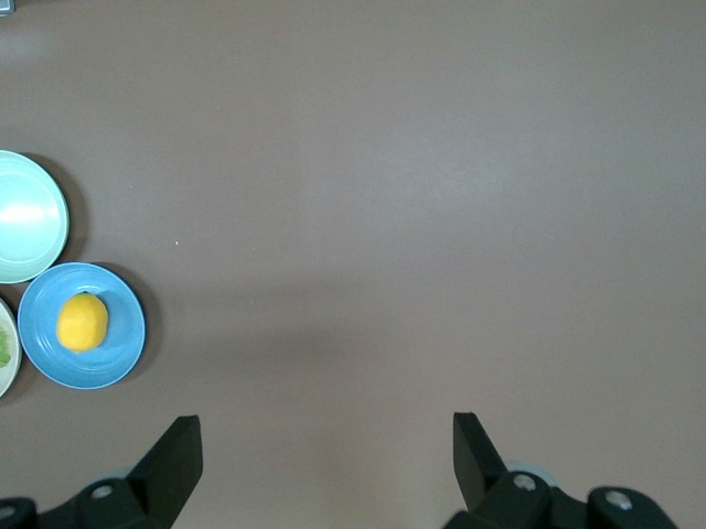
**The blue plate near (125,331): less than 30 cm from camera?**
no

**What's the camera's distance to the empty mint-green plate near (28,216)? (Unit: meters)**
Along the camera's viewing axis, the empty mint-green plate near (28,216) is 0.647 m out.

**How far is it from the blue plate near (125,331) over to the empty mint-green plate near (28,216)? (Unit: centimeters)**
The distance separating the blue plate near (125,331) and the empty mint-green plate near (28,216) is roughly 22.9 cm.

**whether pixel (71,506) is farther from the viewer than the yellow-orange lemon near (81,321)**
no

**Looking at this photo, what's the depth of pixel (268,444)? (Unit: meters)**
Pixel (268,444) has a depth from the camera of 0.680 m.

